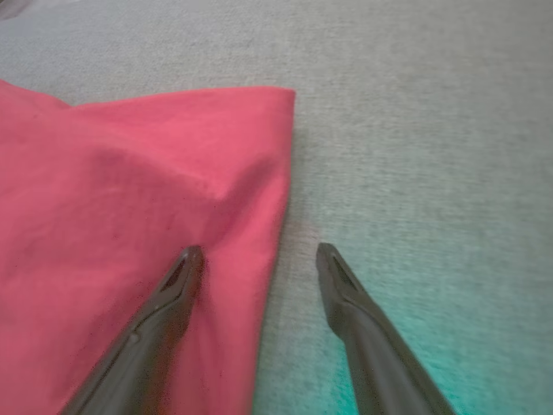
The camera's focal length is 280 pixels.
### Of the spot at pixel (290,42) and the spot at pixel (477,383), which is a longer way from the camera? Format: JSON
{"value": "spot at pixel (290,42)"}

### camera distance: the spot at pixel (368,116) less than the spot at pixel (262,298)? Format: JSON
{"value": false}

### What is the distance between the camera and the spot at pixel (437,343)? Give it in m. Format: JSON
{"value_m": 0.088}

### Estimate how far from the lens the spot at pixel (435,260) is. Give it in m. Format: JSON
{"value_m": 0.099}

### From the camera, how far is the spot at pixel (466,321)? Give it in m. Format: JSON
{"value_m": 0.090}

